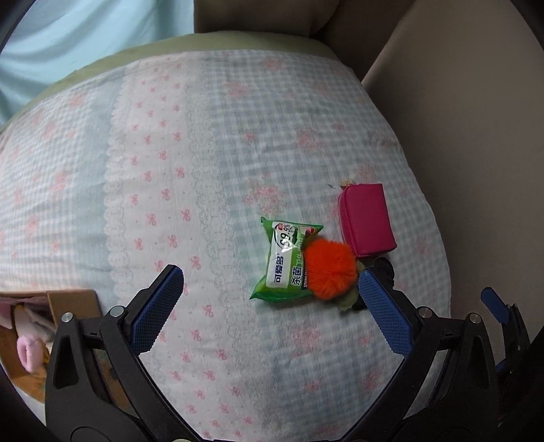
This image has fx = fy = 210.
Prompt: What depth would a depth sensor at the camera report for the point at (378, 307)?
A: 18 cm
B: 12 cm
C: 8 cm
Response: C

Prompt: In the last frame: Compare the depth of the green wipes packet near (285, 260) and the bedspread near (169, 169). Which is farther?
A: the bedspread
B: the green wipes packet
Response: A

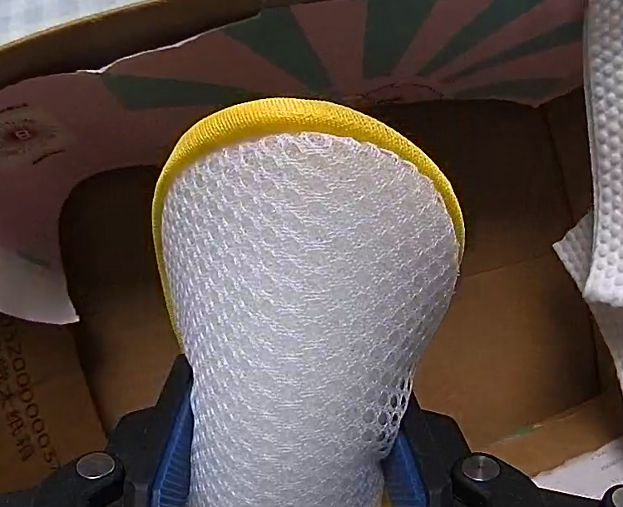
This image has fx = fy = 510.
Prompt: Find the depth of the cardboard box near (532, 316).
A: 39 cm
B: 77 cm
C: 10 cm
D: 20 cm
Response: D

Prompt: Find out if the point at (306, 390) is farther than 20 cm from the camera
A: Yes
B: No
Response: B

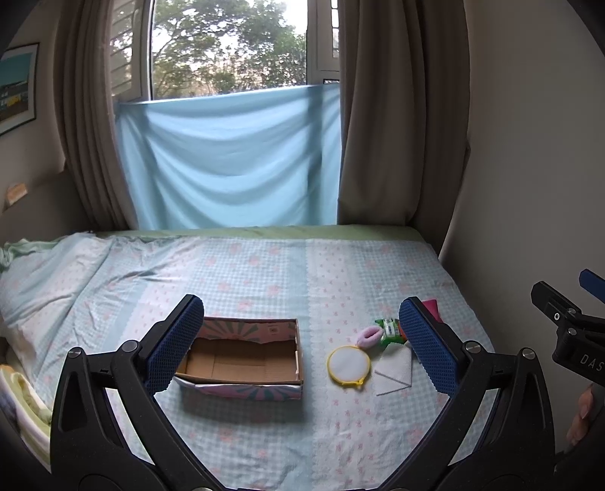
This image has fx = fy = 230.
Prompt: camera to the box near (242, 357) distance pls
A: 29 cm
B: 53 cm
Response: B

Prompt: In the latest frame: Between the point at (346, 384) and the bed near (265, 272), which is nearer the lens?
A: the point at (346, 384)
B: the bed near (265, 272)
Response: A

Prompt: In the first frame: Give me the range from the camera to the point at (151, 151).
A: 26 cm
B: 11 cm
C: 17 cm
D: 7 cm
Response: A

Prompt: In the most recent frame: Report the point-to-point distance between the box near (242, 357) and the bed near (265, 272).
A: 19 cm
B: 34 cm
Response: B

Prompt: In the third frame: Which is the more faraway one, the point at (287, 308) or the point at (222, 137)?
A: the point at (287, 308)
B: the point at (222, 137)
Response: B

